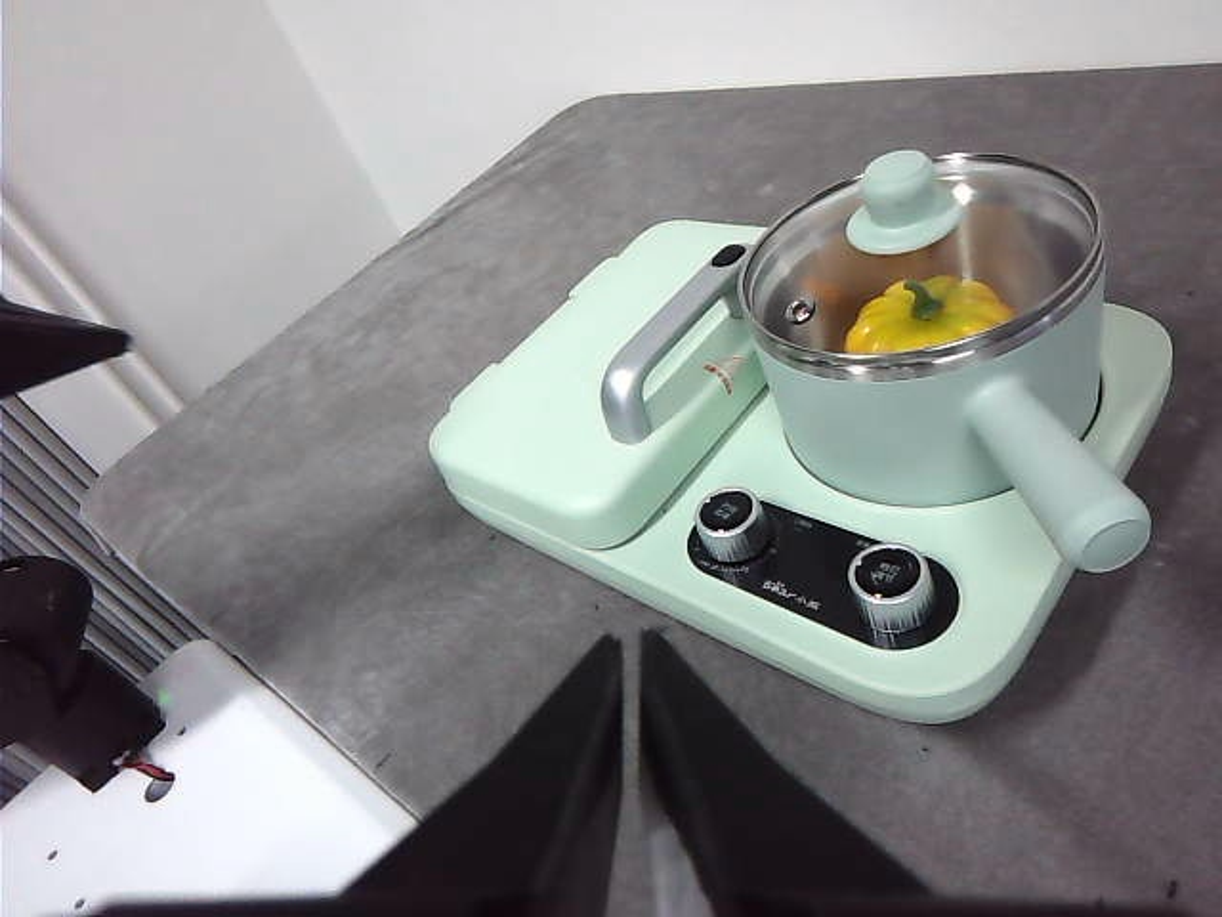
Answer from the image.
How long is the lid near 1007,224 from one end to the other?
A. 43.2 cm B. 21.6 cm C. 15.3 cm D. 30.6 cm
C.
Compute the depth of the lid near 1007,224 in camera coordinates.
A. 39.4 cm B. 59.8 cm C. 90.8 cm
A.
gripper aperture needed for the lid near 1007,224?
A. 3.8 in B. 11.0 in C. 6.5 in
A.
